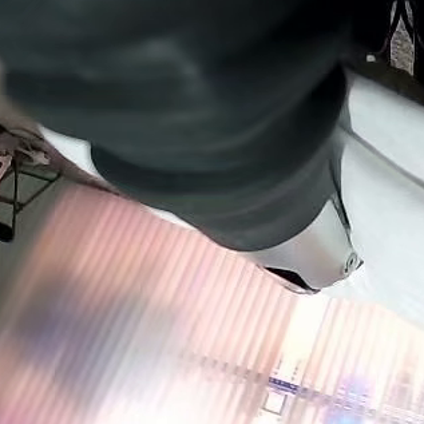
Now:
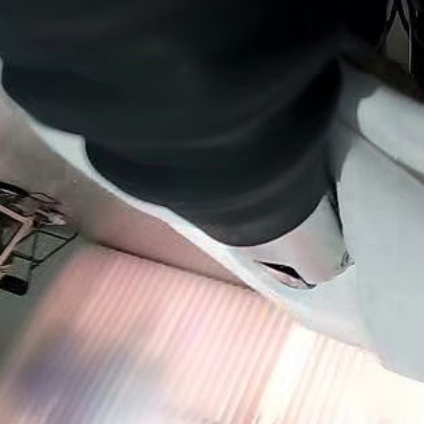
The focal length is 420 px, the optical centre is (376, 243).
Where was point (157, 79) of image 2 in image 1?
moved
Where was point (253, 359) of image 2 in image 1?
[271, 303]
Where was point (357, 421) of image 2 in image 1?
[382, 362]
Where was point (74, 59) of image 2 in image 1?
on the gripper
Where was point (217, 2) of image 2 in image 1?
on the gripper
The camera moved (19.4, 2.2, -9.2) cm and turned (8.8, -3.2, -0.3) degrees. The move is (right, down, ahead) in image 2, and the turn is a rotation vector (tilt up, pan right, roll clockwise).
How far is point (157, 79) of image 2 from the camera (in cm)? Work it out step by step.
Same point in image 1: it moved, so can't triangulate
Depth by eye ≈ 11.8 cm
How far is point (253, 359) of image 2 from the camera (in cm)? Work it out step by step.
Same point in image 1: (271, 303)
Lens distortion: small
Without the rotation = (271, 303) rotated by (-8.8, 3.2, 0.3) degrees = (292, 369)
Disparity in x = 292 - 253 = 39 px
Pixels from centre = 292 - 376 = -84 px
Depth = (focal length · move right - pixels from centre · move ahead) / disparity = (420 · 19.4 - (-84) · (-9.2)) / 39 = (8148 - 772.8) / 39 = 7375.2 / 39 = 189.1 cm
